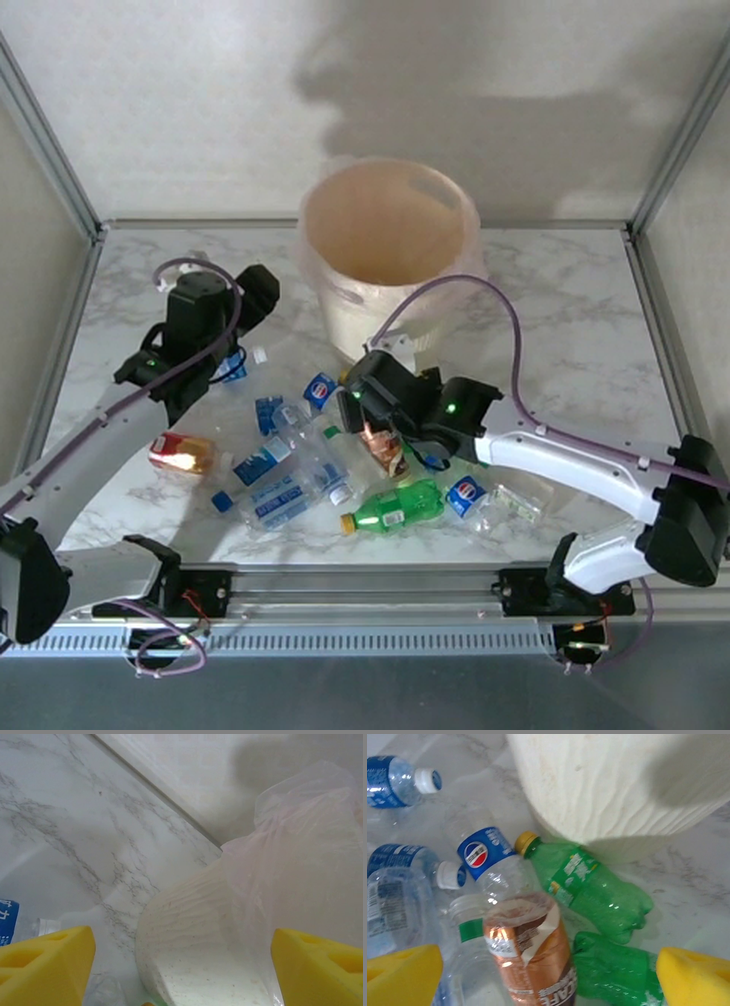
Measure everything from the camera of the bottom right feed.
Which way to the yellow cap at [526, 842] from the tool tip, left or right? Left.
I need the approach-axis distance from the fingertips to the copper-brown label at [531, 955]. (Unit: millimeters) Roughly 49mm.
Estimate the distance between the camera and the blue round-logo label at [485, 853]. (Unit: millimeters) Roughly 235mm.
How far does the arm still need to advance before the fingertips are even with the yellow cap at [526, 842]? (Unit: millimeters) Roughly 172mm.
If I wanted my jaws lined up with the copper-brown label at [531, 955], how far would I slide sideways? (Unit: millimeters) 13mm left.
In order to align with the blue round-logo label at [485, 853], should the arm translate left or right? Left.
